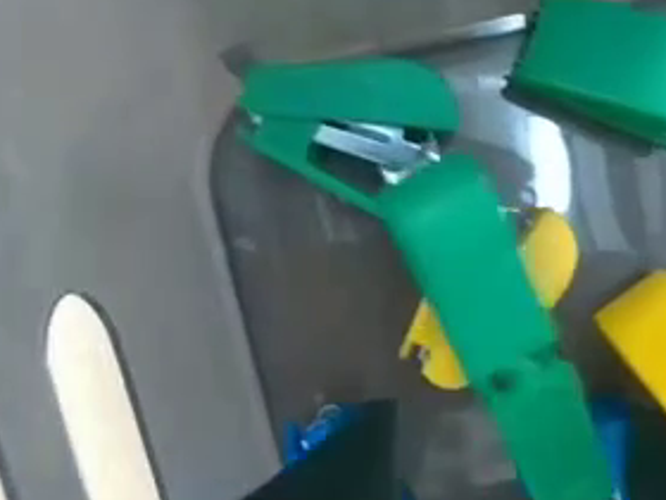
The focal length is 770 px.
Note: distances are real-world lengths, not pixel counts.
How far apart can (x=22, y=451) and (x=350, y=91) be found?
0.106 meters

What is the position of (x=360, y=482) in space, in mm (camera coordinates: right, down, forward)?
(3, 24, 80)

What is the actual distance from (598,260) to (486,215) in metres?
0.060

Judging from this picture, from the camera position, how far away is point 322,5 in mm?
163

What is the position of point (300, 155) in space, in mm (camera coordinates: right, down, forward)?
(-5, -17, 146)

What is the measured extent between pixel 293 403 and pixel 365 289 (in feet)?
0.096

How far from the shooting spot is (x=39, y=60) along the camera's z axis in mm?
170

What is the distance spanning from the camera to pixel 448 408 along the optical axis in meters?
0.165

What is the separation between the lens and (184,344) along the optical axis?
17.1 cm

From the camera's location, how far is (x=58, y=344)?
17.4cm

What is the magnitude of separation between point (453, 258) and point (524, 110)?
0.061 m

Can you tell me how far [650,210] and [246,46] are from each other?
90 millimetres

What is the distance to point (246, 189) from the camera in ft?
0.548

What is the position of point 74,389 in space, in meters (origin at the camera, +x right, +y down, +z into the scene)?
(-0.055, 0.030, 0.174)

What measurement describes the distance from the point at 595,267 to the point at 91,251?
106mm

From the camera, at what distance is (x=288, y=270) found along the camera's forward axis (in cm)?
16.7

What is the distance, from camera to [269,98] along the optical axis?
14.4 centimetres

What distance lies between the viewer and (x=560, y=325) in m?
0.160
